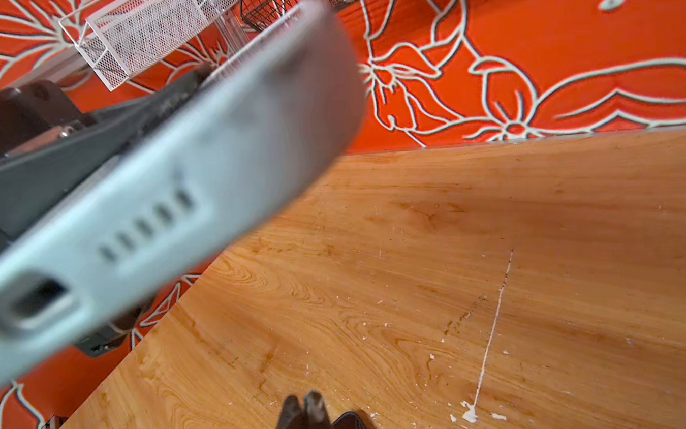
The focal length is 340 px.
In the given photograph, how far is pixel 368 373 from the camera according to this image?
35.8 cm

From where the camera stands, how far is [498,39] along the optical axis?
1.597ft

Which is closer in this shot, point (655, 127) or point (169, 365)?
point (655, 127)

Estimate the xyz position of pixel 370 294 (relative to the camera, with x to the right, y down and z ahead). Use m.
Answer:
(0.031, 0.093, 0.436)

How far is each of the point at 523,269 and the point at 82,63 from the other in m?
0.72

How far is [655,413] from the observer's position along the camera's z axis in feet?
0.82

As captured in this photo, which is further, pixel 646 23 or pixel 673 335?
pixel 646 23

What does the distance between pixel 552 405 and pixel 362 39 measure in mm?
543

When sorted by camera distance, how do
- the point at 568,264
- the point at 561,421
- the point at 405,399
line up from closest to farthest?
the point at 561,421 < the point at 405,399 < the point at 568,264

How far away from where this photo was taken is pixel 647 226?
34.9 cm

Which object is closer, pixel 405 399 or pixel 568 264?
pixel 405 399

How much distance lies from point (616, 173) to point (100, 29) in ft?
2.21

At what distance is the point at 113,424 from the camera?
0.47 meters

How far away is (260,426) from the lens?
0.36 meters

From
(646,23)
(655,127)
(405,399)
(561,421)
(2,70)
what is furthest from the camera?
(2,70)

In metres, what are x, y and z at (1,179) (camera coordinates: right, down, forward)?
(-0.105, -0.010, 0.093)

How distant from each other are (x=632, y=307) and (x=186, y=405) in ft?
1.61

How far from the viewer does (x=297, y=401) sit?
0.328 ft

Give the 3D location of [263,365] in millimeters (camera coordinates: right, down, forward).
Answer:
(-104, 181, 427)

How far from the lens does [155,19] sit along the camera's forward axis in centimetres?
52.9

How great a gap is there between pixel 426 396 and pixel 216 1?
0.67 m

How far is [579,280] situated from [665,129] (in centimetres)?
22.1

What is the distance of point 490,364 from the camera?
31.6 cm
